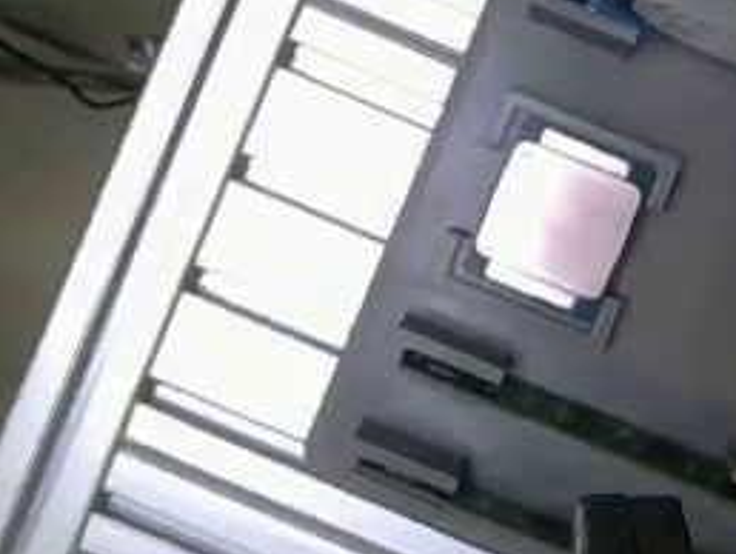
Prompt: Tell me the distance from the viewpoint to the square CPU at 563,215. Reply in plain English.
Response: 0.337 metres from the camera.

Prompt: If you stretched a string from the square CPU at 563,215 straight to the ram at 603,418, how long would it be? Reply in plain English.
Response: Just about 0.067 metres.

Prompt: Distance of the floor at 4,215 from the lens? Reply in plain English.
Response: Maybe 1.277 metres.

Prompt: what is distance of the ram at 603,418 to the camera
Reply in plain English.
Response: The camera is 0.352 metres from the ram at 603,418.

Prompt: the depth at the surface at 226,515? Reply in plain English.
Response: I'd say 0.384 metres.

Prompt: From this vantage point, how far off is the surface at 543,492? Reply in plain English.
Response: Looks like 0.359 metres.

